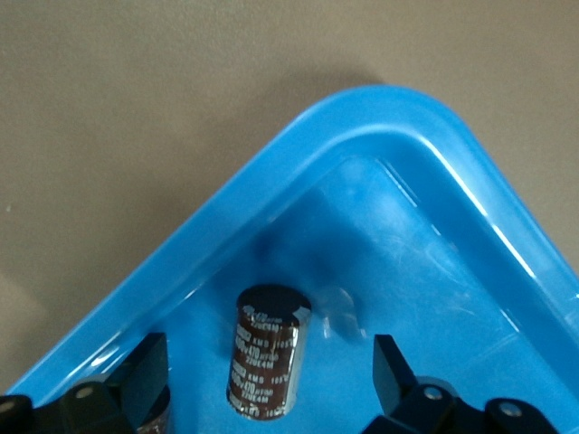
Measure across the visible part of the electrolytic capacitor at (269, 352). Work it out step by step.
True size ≈ 2.7 cm
Edges: (233, 348), (302, 356)
Apparent size = sqrt((302 - 233)^2 + (356 - 348)^2) = 69 px
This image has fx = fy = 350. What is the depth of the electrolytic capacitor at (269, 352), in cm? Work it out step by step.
Distance from the camera = focal length * true size / apparent size = 350 * 2.7 / 69 = 13.7 cm
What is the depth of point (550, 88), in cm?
12.9
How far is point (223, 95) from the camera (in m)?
0.131
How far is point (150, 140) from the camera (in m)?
0.136
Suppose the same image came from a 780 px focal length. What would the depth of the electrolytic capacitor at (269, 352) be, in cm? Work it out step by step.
Distance from the camera = focal length * true size / apparent size = 780 * 2.7 / 69 = 30.5 cm
